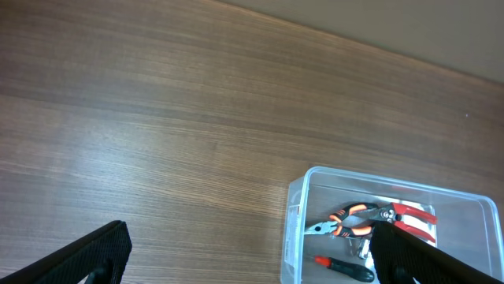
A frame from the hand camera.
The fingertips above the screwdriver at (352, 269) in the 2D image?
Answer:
yes
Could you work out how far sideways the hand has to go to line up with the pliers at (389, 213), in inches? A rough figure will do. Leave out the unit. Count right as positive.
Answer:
9
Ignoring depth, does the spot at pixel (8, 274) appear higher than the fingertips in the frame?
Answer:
no
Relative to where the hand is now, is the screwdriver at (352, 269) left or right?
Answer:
right
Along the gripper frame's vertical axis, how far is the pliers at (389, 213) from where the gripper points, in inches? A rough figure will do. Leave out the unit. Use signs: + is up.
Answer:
-9
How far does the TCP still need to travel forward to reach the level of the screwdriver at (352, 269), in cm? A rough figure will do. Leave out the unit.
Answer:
20
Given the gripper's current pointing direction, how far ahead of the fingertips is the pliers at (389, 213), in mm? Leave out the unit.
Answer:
265
